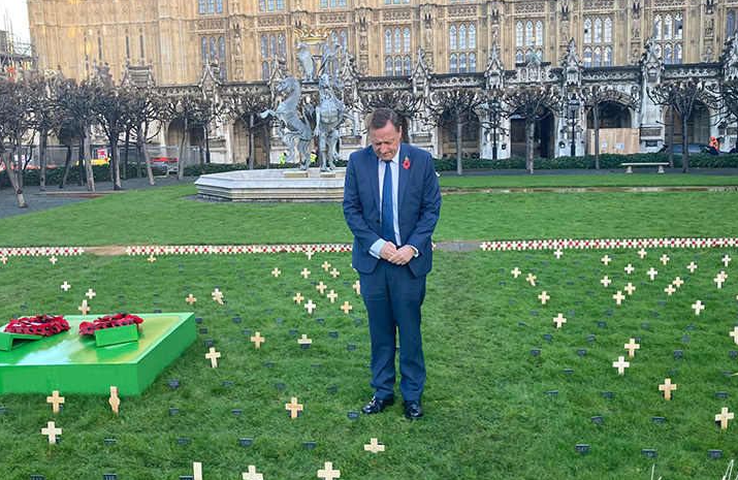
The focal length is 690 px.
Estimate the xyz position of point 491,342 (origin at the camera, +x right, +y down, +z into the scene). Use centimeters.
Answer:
(114, 95, 642)

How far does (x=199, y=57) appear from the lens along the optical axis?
180 ft

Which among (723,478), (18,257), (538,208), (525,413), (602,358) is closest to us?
(723,478)

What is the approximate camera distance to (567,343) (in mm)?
6300

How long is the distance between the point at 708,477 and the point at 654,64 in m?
42.6

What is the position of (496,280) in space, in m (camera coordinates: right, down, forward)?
(1.68, 0.53, 9.08)

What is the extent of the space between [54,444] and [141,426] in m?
0.54

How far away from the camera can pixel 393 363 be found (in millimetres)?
5002

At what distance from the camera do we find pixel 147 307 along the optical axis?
8138 mm

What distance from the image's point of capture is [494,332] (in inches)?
264

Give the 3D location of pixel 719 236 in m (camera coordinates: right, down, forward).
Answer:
(6.24, -0.05, 12.16)

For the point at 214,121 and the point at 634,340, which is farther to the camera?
the point at 214,121

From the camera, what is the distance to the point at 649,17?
161 ft

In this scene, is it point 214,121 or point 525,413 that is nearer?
point 525,413

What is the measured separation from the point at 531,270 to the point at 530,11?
45.2 metres

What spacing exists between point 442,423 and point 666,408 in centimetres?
157

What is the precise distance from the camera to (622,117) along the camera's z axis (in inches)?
1807

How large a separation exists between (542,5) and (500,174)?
2211 centimetres

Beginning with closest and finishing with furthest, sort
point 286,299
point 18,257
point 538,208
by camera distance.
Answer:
1. point 286,299
2. point 18,257
3. point 538,208

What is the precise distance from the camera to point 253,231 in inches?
574

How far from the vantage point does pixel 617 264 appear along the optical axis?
32.5ft

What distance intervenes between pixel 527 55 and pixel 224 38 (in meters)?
23.3
